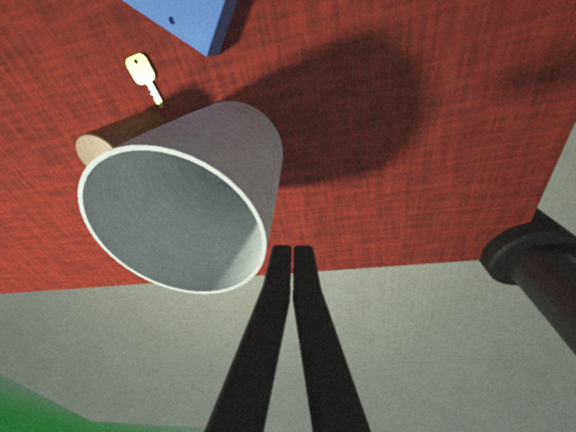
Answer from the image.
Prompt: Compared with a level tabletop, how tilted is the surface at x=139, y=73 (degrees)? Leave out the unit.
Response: 0

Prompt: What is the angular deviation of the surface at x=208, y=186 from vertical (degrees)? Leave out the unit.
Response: 3

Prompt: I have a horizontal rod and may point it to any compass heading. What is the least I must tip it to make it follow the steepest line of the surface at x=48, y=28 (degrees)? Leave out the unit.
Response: 0

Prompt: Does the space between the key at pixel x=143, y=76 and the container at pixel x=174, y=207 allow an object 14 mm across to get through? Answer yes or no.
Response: yes

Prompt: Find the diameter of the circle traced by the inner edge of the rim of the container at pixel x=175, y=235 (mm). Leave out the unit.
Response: 104

